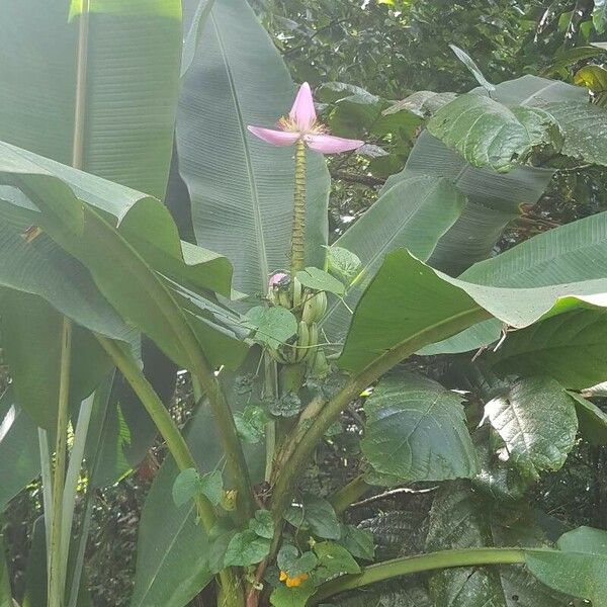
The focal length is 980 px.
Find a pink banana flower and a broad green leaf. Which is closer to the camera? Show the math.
Pink banana flower: pixel (305, 128), depth ≈ 160.2 cm
Broad green leaf: pixel (181, 530), depth ≈ 181.2 cm
Depths: 160.2 < 181.2
Closer: pink banana flower
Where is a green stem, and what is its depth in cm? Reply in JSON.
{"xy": [173, 448], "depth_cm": 165.8}
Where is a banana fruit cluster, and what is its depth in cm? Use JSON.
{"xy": [306, 317], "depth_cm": 160.7}
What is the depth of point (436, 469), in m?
1.508
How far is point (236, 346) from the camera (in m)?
1.644
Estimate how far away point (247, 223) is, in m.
1.892
